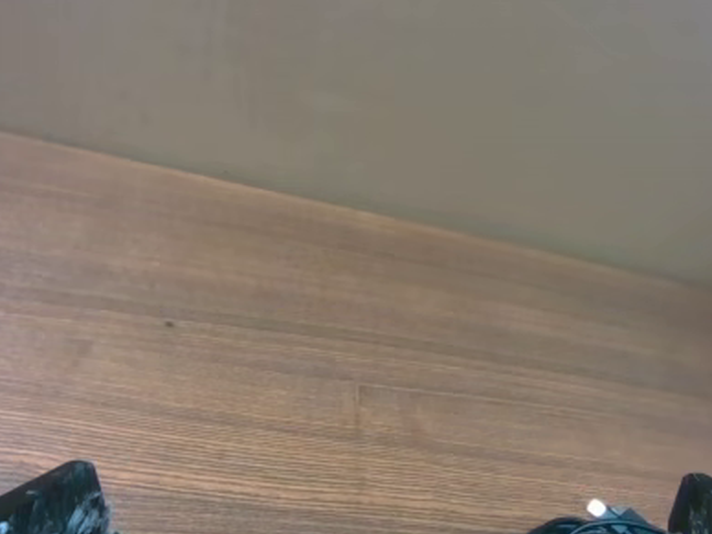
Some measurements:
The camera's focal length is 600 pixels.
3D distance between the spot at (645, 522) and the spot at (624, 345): 0.224 m
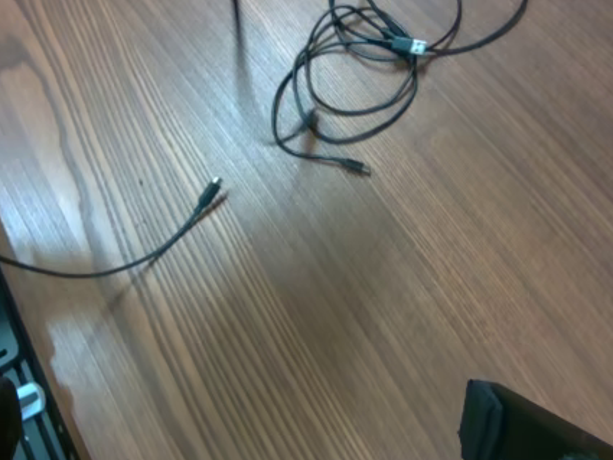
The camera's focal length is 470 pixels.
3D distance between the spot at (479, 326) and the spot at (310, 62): 0.289 m
